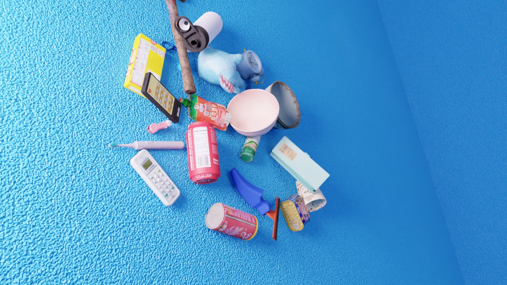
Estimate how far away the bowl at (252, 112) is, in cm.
105.7
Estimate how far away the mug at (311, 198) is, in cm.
120.0
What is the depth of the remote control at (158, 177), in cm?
79.2
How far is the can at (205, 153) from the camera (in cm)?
88.7
